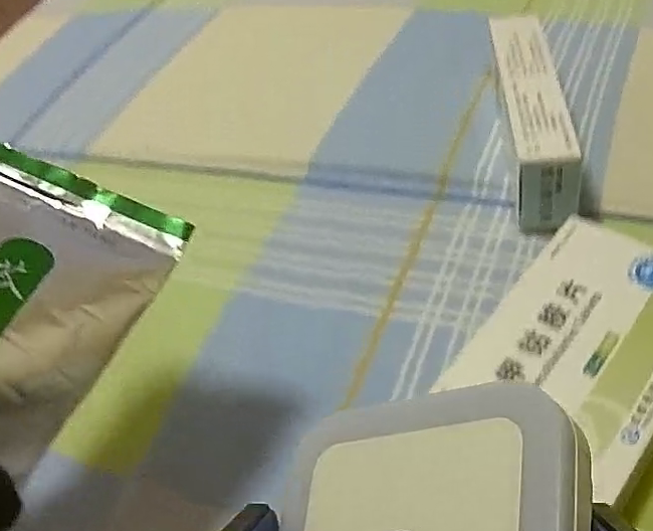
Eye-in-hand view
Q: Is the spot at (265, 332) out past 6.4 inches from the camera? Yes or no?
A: yes
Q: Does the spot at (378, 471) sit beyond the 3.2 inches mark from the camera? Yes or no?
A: yes
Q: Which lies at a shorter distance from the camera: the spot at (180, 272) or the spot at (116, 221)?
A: spot at (116, 221)
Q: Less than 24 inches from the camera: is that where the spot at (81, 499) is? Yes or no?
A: yes
